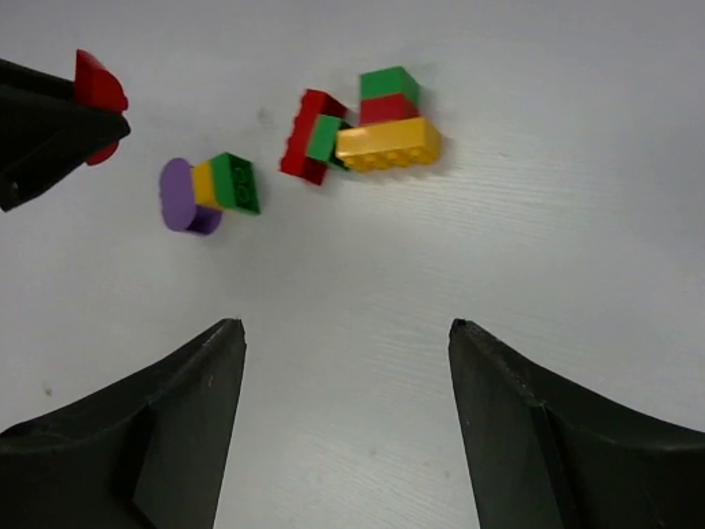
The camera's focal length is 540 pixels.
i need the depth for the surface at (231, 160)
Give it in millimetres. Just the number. 416
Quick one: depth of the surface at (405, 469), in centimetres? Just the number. 35.3
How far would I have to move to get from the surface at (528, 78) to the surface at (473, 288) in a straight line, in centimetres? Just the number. 13.8
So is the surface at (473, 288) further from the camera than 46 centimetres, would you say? no
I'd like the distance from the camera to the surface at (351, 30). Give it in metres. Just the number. 0.408
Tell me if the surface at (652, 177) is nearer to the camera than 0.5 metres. yes
